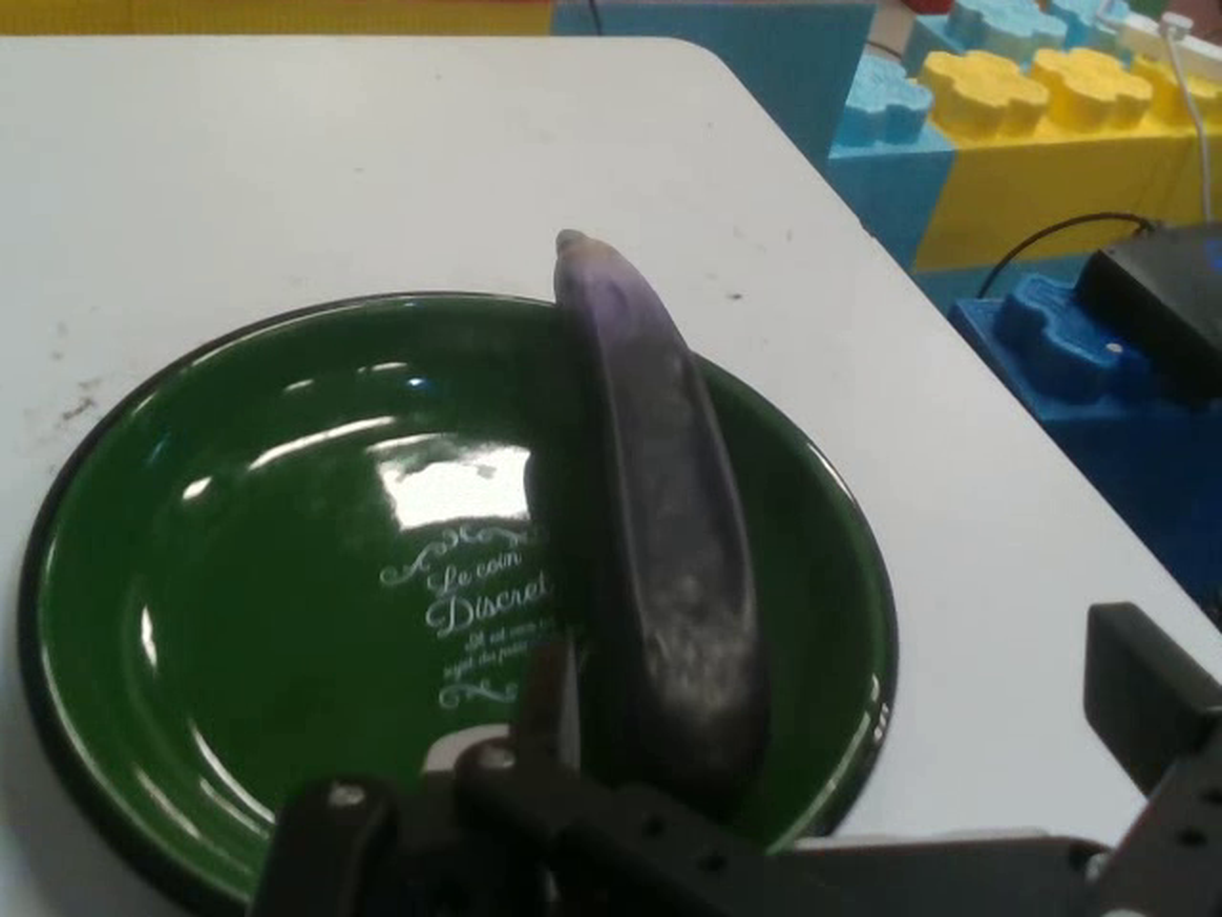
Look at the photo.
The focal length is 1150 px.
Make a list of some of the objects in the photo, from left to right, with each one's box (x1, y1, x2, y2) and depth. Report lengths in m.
- green plate: [19, 294, 895, 913]; 0.333 m
- blue toy block: [552, 2, 873, 166]; 0.992 m
- purple eggplant: [554, 231, 769, 814]; 0.281 m
- blue toy block: [821, 55, 955, 267]; 1.116 m
- yellow toy block: [913, 48, 1222, 271]; 1.215 m
- blue toy block: [951, 275, 1222, 604]; 0.905 m
- black electronic device: [1077, 224, 1222, 397]; 0.863 m

